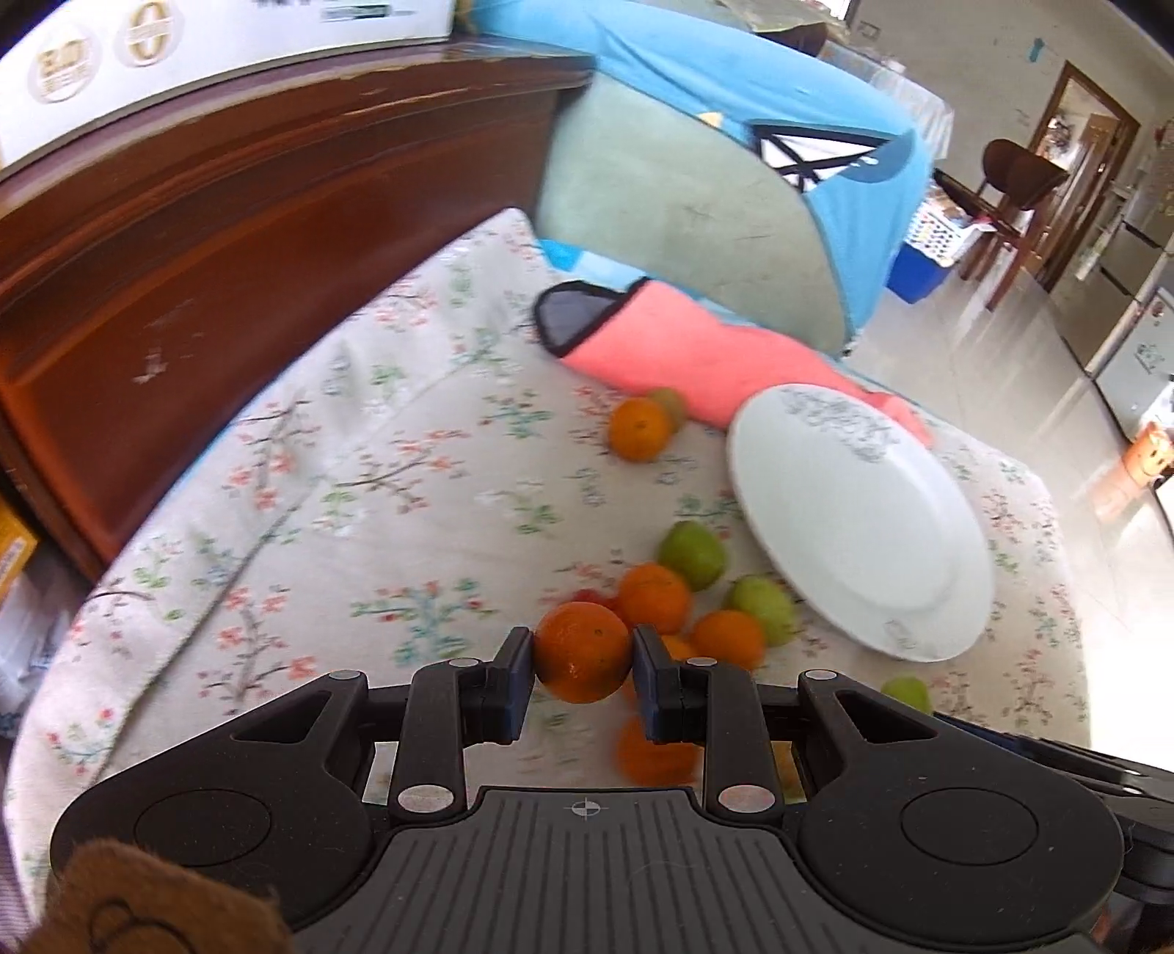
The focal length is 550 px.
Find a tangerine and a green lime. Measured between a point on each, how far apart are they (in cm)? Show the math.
Tangerine: at (580, 641), depth: about 13.8 cm
Green lime: at (690, 551), depth: about 23.9 cm
Gap in the image plane: about 4.9 cm
Depth gap = 23.9 - 13.8 = 10.1 cm
Straight-line distance = sqrt(gap in the image plane^2 + depth gap^2) = sqrt(4.9^2 + 10.1^2) = 11.2 cm
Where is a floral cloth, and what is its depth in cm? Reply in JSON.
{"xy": [425, 485], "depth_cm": 25.7}
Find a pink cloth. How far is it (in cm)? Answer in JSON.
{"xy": [662, 339], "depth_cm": 32.9}
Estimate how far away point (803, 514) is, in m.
0.29
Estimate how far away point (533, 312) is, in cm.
37.5
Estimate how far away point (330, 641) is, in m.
0.20
